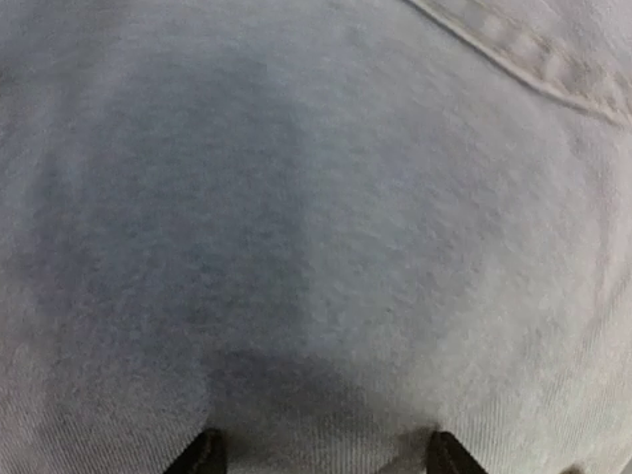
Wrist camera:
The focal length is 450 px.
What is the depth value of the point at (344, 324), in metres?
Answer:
About 0.092 m from the camera.
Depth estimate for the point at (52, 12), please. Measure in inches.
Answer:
It's roughly 2.8 in from the lens.
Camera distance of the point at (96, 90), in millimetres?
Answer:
Roughly 76 mm from the viewpoint.
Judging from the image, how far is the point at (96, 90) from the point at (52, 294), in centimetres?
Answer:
Best guess: 4.4 cm.
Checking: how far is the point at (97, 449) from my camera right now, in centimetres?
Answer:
Close to 9.2 cm.
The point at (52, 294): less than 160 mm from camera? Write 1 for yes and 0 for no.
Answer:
1
